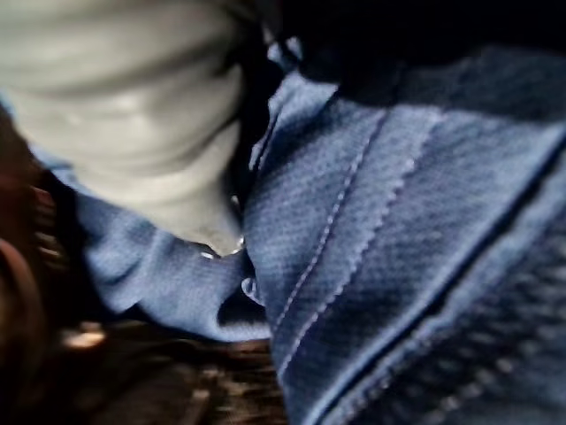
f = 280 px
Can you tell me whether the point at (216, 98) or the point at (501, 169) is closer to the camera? The point at (501, 169) is closer to the camera.
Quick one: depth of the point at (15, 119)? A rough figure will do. Looks like 60 mm.
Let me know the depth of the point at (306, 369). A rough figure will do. 63 mm, roughly.
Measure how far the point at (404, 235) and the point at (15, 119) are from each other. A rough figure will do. That's roughly 85 mm.
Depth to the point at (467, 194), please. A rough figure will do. Roughly 46 mm from the viewpoint.
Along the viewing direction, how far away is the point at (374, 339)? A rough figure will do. It's about 52 mm away.
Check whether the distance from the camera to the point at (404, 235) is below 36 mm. nope
